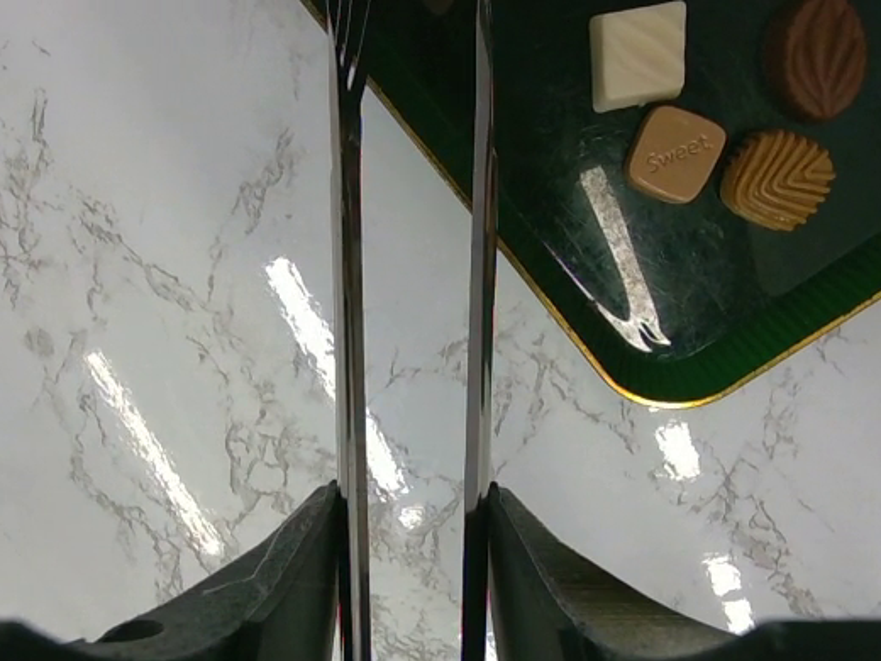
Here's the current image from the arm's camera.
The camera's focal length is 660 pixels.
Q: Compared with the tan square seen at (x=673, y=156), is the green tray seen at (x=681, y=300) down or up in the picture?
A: down
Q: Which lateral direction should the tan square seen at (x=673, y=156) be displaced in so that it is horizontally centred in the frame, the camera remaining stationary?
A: left
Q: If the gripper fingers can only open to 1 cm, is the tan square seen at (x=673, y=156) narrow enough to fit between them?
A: no
